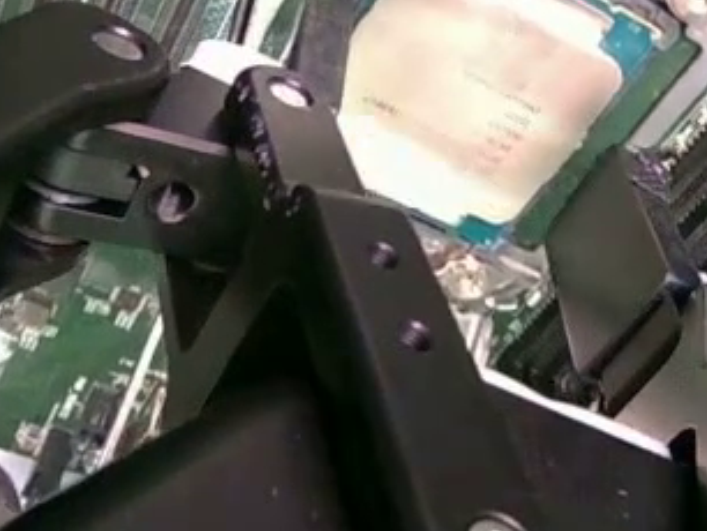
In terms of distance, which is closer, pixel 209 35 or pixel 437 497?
pixel 437 497

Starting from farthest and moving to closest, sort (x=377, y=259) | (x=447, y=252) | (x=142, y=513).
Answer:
1. (x=447, y=252)
2. (x=377, y=259)
3. (x=142, y=513)

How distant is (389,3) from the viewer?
0.139 metres

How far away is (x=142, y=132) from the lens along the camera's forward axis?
10.0cm

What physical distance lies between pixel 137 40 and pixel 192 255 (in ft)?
0.084

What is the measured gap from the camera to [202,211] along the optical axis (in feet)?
0.348

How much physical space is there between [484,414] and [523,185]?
0.304 ft

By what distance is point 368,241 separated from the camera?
0.279ft

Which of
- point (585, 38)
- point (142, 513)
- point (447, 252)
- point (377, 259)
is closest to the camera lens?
point (142, 513)

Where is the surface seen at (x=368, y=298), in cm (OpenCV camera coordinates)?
(0.1, 0.3, 7.9)

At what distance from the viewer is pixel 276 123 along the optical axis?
0.337ft

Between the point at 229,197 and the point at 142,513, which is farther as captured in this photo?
the point at 229,197

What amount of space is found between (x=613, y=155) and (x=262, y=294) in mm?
77

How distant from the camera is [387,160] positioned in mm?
158

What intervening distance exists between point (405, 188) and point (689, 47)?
0.055 meters

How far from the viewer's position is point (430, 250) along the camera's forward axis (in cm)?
17.5

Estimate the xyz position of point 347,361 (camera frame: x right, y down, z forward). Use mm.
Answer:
(0, 7, 74)

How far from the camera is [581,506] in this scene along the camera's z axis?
0.081m

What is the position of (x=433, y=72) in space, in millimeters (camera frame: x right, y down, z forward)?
(13, -32, 147)

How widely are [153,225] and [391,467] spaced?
0.050 m

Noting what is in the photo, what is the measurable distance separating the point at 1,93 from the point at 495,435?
0.055 metres

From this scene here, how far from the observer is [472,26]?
0.463ft

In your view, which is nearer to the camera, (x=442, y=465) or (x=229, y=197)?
(x=442, y=465)
